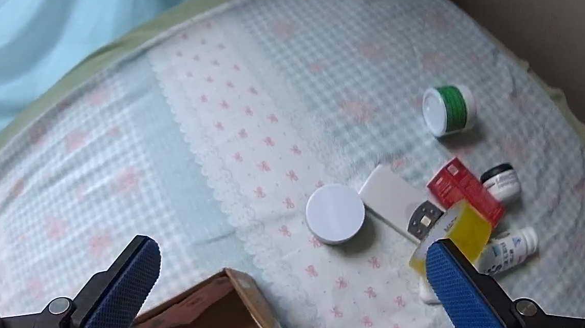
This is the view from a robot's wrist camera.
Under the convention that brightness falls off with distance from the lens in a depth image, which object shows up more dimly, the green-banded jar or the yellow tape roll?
the green-banded jar

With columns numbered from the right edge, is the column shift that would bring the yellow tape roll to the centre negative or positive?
positive

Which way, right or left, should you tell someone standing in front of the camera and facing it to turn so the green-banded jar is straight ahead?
left

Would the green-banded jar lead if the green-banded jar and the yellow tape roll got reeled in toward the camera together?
no

